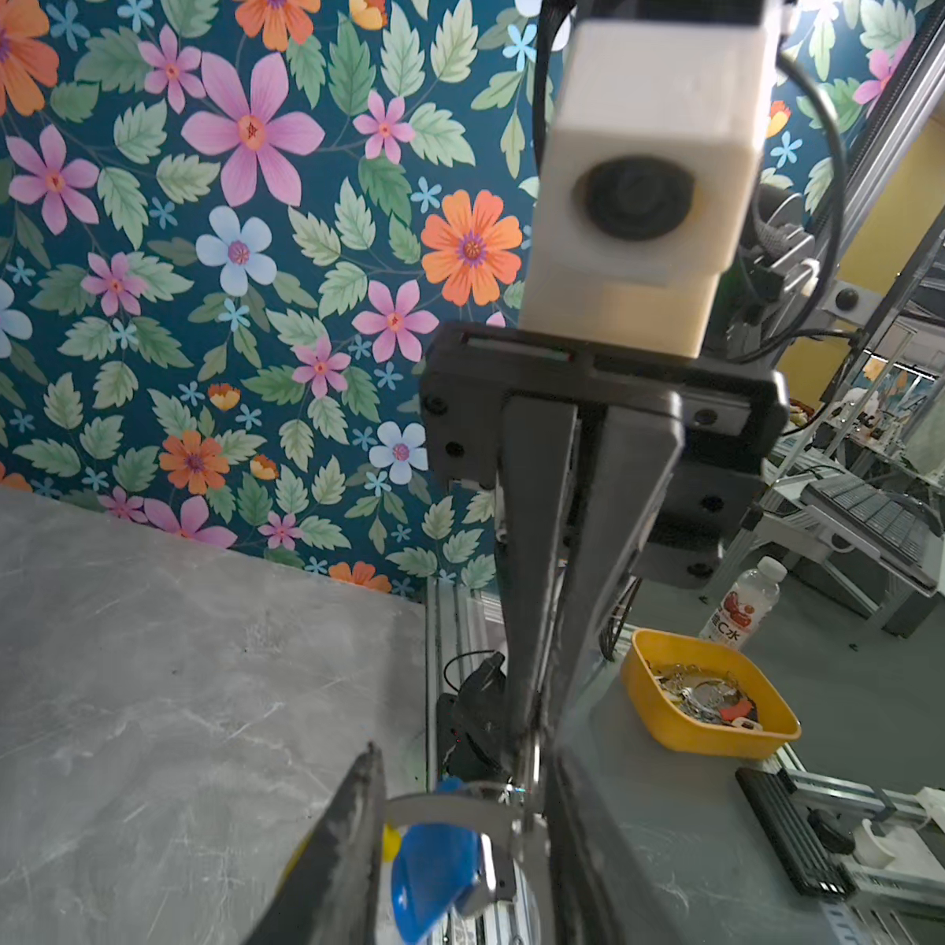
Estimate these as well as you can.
Could a parallel gripper set to 50 cm close around the yellow bowl seen at (x=660, y=647)?
Answer:
Yes
Find the distance between the yellow bowl seen at (x=660, y=647) and the bottle seen at (x=749, y=602). Use centimetres. Tell me briefly.
Answer:
That's roughly 19.2 cm.
